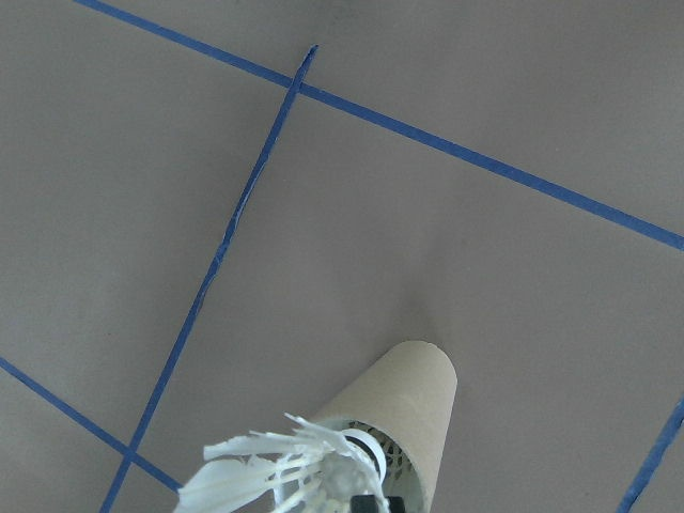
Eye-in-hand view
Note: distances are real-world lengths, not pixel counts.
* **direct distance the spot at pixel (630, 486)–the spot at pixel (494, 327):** 0.153 m.
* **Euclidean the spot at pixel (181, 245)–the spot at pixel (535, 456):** 0.368 m.
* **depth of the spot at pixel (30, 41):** 0.551 m.
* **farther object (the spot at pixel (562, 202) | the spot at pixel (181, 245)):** The spot at pixel (181, 245).
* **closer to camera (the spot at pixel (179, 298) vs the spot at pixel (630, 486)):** The spot at pixel (630, 486).
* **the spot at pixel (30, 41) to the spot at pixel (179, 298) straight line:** 0.339 m.
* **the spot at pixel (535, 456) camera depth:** 0.399 m.
